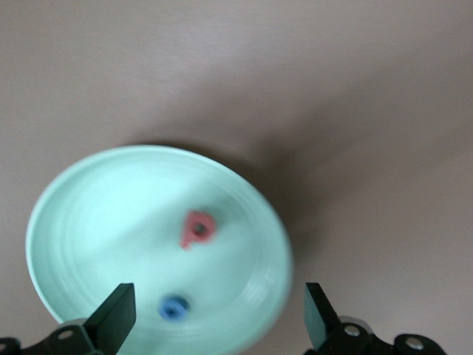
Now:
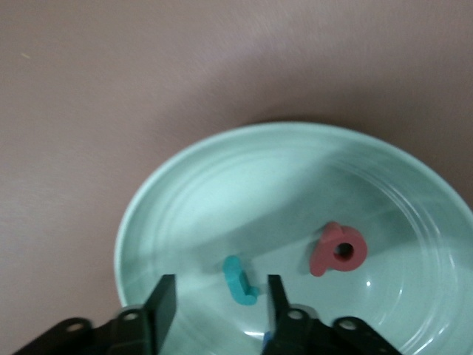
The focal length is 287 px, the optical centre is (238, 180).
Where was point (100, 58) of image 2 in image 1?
[5, 106]
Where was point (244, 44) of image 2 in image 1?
[113, 96]
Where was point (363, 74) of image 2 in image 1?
[194, 114]
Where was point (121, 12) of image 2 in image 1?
[19, 75]
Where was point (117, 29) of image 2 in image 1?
[17, 86]
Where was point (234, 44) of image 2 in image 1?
[106, 97]
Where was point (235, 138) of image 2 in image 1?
[109, 162]
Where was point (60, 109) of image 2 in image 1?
out of view
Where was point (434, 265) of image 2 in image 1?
[257, 234]
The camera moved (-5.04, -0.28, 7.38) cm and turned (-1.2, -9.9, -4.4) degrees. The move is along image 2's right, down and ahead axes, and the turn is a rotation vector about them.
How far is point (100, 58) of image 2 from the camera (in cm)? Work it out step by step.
In image 1: (5, 106)
Lens distortion: small
Without the rotation = (5, 106) rotated by (1.2, 9.9, 4.4) degrees = (82, 94)
Disparity in y = 94 - 58 = 36 px
Pixels from centre = 94 - 180 = -86 px
Depth = (focal length * move down - pixels from centre * move ahead) / disparity = (287 * (-0.28) - (-86) * 7.38) / 36 = (-80.36 - (-634.68)) / 36 = 554.32 / 36 = 15.4 cm
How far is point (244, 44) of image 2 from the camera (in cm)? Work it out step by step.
In image 1: (113, 96)
Lens distortion: small
Without the rotation = (113, 96) rotated by (1.2, 9.9, 4.4) degrees = (174, 87)
Disparity in x = 174 - 244 = -70 px
Pixels from centre = 174 - 238 = -64 px
Depth = (focal length * move right - pixels from centre * move ahead) / disparity = (287 * (-5.04) - (-64) * 7.38) / (-70) = (-1446.48 - (-472.32)) / (-70) = -974.16 / (-70) = 13.9 cm
